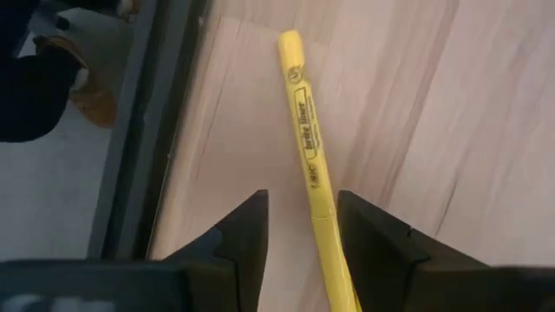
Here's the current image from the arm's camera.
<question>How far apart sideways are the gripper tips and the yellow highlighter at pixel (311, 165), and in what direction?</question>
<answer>0.3 cm right, roughly.</answer>
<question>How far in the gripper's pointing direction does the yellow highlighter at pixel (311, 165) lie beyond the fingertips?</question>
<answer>Roughly 0.8 cm ahead of the tips.</answer>
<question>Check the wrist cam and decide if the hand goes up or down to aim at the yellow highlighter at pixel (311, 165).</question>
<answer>Shift up, then it points at the yellow highlighter at pixel (311, 165).</answer>
